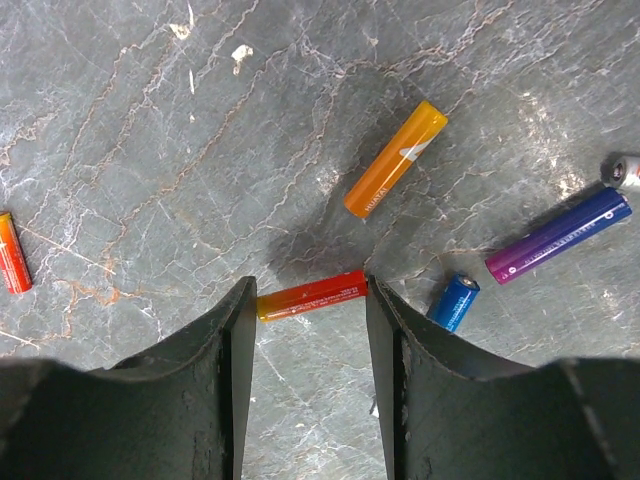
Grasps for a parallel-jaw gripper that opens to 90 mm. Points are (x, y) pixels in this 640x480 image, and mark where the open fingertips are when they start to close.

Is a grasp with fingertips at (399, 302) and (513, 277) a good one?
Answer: No

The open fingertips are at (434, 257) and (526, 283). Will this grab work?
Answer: No

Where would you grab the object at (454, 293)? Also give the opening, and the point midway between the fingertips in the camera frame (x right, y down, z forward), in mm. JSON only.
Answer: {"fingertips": [[414, 277], [497, 312]], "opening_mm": 32, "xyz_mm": [50, 20, 143]}

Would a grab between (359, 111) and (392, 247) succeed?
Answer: No

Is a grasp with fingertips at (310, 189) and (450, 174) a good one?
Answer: No

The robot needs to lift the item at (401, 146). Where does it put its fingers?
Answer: [[356, 130], [430, 192]]

